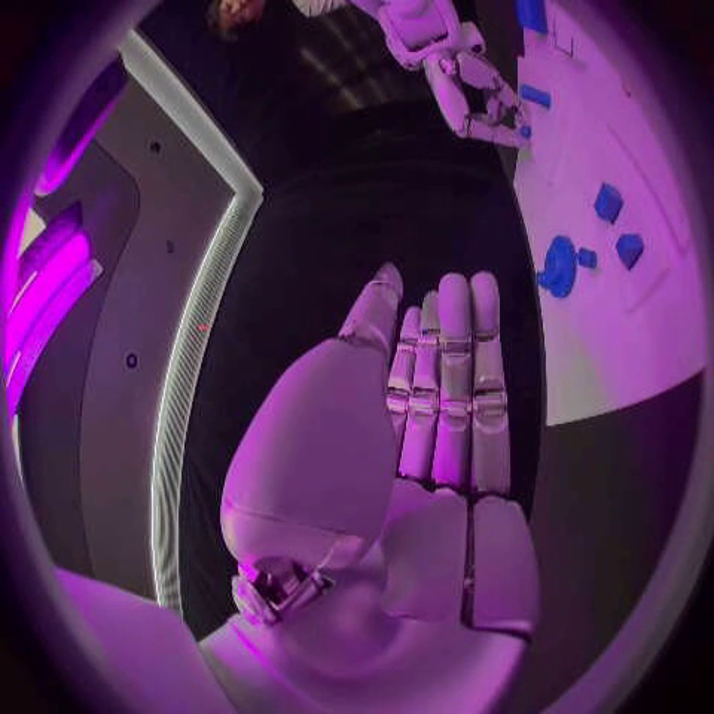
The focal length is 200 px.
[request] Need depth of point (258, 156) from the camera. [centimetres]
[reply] 132.8 cm.
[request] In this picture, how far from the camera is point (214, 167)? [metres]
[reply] 1.142 m.
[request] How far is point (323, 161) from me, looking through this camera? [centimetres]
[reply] 127.6 cm.
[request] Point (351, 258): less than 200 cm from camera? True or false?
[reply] True.
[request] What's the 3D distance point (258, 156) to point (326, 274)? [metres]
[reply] 1.428 m.
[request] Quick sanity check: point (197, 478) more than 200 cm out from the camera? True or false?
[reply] False.
